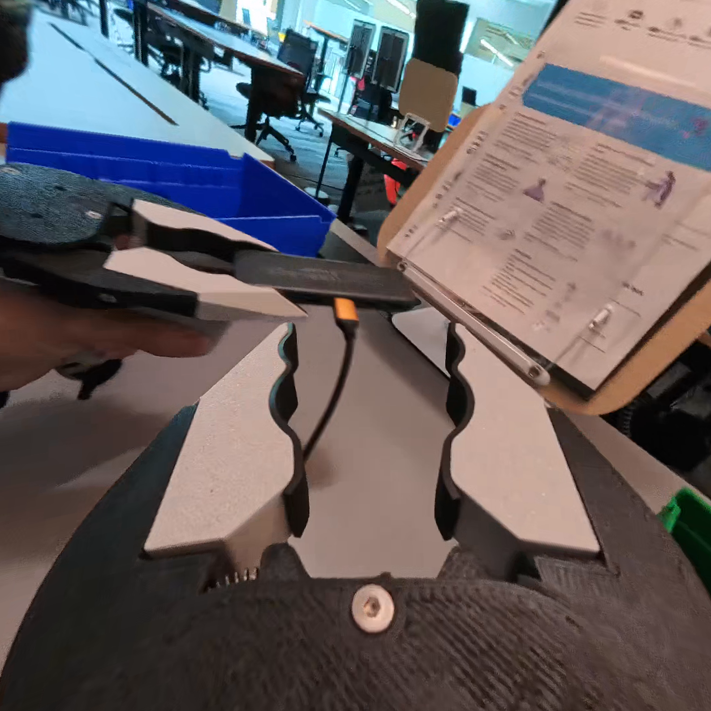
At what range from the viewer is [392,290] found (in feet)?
0.795

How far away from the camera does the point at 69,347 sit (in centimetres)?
19.8

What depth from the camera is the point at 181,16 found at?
123.27 inches

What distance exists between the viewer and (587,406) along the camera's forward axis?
0.336 meters

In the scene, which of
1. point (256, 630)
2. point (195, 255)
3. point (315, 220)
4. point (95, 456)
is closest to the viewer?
point (256, 630)

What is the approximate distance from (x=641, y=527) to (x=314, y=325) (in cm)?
42.5

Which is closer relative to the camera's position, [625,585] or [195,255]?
[625,585]

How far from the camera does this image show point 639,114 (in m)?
0.346

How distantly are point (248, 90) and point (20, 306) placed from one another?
159.66 inches

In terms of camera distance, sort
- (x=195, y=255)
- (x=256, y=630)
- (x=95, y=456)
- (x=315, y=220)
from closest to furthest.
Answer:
(x=256, y=630) < (x=195, y=255) < (x=95, y=456) < (x=315, y=220)

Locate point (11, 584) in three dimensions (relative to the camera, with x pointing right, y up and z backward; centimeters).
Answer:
(-18.2, -12.2, -20.1)

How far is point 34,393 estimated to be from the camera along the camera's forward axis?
0.938 feet

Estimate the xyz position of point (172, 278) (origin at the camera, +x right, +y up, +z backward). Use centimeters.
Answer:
(-9.0, 3.8, -18.4)

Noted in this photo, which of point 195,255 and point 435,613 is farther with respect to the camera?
point 195,255

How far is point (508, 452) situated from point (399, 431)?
30.4 cm

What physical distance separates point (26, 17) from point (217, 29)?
15.461 ft

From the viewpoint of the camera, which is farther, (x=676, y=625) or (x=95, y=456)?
(x=95, y=456)

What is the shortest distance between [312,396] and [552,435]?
30.7 cm

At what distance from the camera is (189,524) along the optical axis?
6.5cm

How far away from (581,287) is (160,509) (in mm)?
397

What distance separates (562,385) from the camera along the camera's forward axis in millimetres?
349

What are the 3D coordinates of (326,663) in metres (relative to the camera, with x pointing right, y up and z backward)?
(-0.003, -0.038, -0.045)

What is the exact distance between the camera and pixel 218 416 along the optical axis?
0.089m
